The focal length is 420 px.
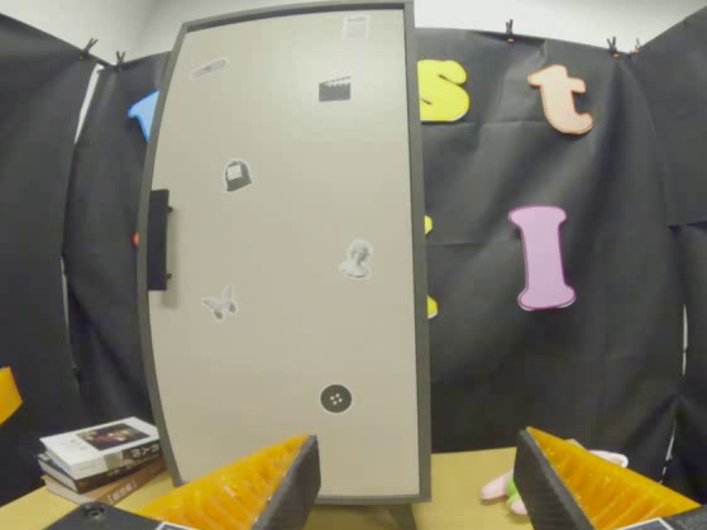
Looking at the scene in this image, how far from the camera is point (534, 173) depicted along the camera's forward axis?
1.07 m

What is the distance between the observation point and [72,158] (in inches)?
43.14

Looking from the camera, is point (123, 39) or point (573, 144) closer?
point (573, 144)

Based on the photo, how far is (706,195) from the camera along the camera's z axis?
0.80 meters

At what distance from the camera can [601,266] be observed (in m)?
1.00

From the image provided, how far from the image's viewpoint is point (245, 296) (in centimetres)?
51.4

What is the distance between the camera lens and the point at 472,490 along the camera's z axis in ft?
2.36

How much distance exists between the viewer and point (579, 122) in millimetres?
1041

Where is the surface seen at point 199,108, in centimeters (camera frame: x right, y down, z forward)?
(-23.9, -26.7, 54.3)

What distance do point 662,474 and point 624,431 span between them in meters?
0.31

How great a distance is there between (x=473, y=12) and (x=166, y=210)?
135.1 cm

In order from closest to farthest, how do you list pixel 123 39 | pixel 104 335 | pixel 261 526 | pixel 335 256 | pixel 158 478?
pixel 261 526 < pixel 335 256 < pixel 158 478 < pixel 104 335 < pixel 123 39

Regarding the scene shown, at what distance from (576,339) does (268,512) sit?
1.14 m

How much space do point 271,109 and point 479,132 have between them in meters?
0.79

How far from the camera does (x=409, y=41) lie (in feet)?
1.75

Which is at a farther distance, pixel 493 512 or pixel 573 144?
pixel 573 144

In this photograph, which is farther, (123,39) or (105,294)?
(123,39)

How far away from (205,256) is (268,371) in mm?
191

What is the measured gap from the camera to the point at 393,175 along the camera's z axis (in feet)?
1.68

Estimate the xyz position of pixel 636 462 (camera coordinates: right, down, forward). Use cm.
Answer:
(91.0, 73.8, 94.4)

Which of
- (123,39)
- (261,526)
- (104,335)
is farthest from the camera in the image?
(123,39)

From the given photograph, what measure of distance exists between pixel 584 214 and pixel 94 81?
174.8cm

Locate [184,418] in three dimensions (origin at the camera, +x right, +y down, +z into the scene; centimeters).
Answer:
(-25.2, 24.4, 51.4)
